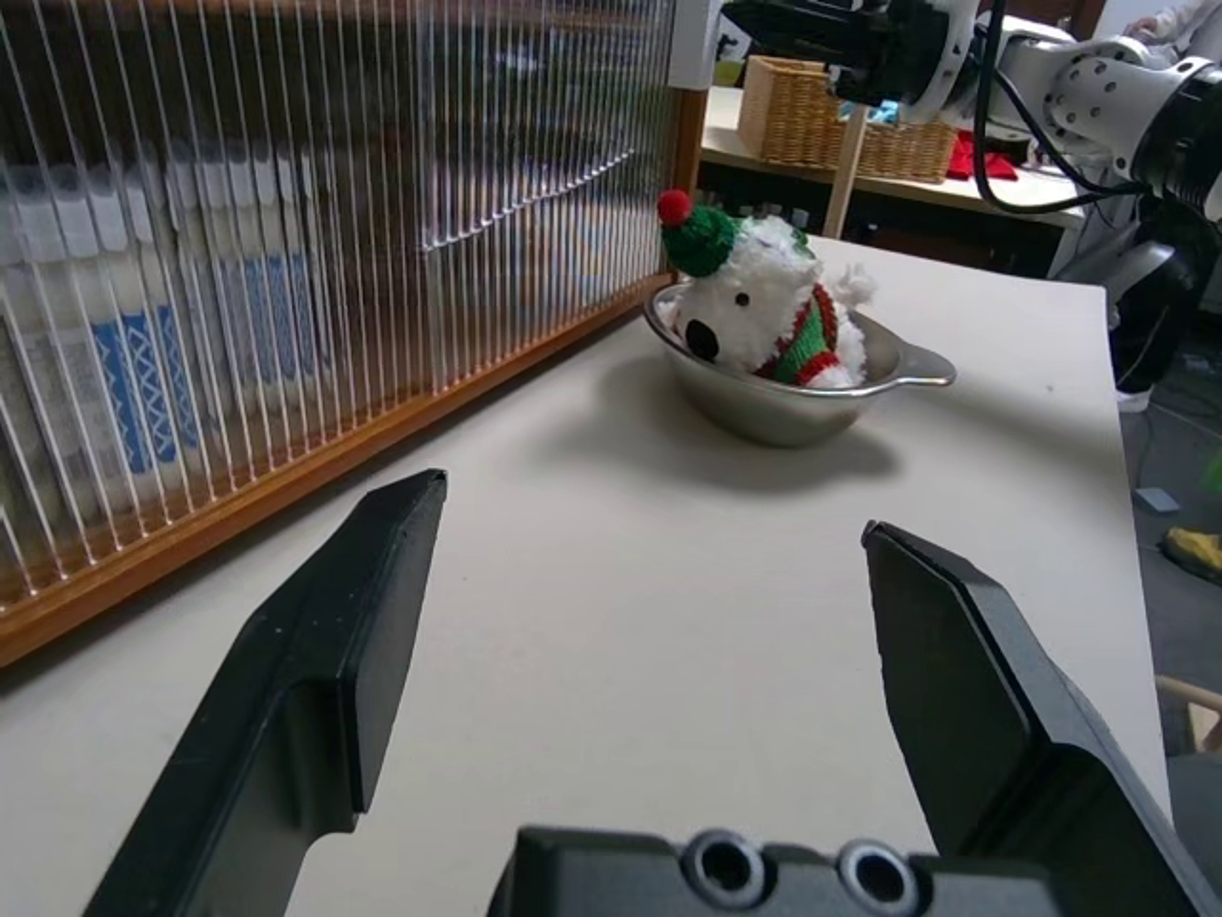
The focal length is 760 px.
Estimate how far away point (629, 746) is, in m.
0.207
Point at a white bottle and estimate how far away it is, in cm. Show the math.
Location: (48, 295)
Endpoints: (38, 171), (84, 502)
Size in pixels = √((84 − 38)² + (502 − 171)²) = 334 px
Actual size ≈ 8.5 cm
Depth = focal length × actual size / size in pixels = 760 × 8.5 / 334 = 19.3 cm
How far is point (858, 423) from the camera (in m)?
0.389
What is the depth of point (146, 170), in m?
0.192
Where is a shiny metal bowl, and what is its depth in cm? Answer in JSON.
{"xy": [757, 409], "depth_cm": 34.4}
